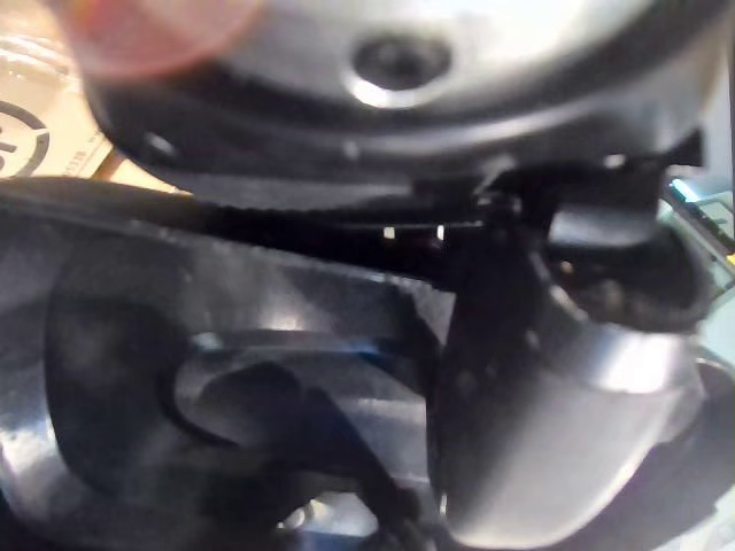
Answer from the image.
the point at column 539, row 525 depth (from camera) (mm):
62
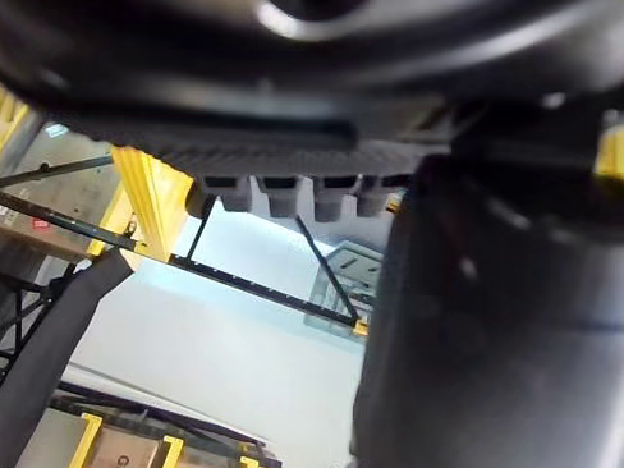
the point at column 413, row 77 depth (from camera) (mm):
51
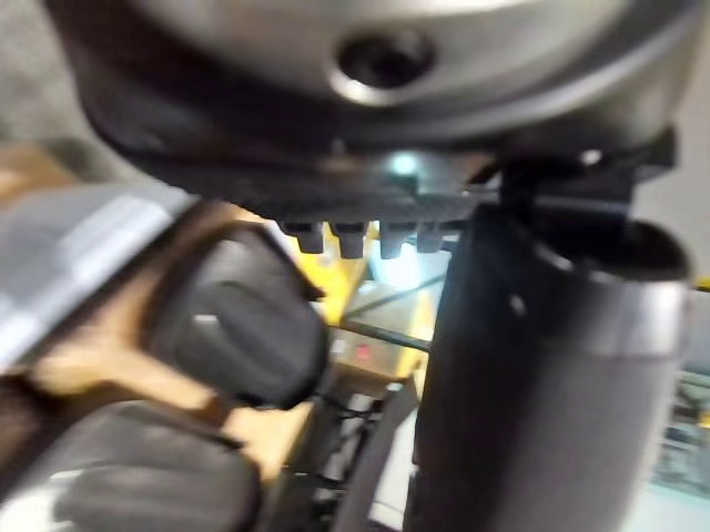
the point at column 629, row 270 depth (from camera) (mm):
41
